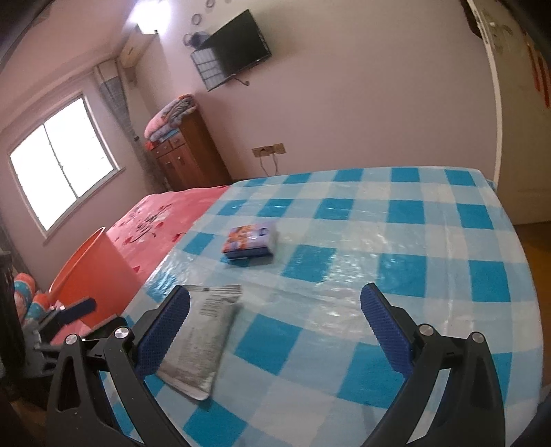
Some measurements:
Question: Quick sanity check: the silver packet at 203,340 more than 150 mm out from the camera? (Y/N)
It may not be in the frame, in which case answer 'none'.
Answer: Y.

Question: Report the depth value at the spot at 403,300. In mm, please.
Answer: Around 174 mm.

